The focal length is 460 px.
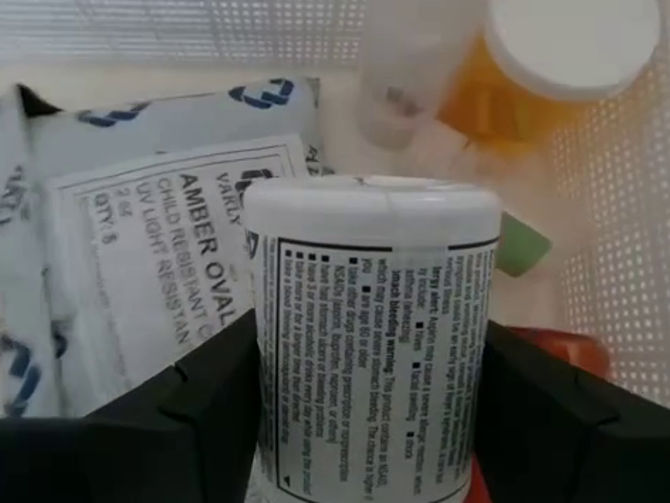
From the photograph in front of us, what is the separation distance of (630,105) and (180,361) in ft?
0.704

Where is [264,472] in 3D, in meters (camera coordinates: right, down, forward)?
(-0.014, 0.044, 0.089)

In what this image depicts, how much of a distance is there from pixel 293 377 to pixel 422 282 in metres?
0.028

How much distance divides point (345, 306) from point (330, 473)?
0.102ft

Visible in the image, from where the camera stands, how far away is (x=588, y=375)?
75 mm

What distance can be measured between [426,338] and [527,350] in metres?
0.021

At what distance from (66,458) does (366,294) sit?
5.0 centimetres

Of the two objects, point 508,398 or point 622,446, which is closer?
point 622,446

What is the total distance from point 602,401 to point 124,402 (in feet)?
0.221

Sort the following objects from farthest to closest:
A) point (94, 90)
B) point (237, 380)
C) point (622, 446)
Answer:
1. point (94, 90)
2. point (237, 380)
3. point (622, 446)

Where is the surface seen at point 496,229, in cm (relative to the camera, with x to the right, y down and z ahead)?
(2.8, -0.4, 8.4)

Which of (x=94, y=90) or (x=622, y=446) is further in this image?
(x=94, y=90)

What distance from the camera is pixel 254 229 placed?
0.270ft

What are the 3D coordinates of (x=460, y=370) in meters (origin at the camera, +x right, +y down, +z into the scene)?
(0.022, 0.021, 0.083)

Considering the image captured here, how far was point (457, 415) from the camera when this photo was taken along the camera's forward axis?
0.085m

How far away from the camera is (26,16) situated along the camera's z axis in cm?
19.7

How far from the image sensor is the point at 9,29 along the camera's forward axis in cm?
20.1

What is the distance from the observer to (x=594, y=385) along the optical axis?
0.071 meters

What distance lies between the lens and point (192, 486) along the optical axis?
0.199ft

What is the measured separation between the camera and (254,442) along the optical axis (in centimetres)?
9.3

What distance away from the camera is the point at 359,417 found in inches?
3.13

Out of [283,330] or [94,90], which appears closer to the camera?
[283,330]

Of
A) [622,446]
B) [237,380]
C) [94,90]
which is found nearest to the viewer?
[622,446]
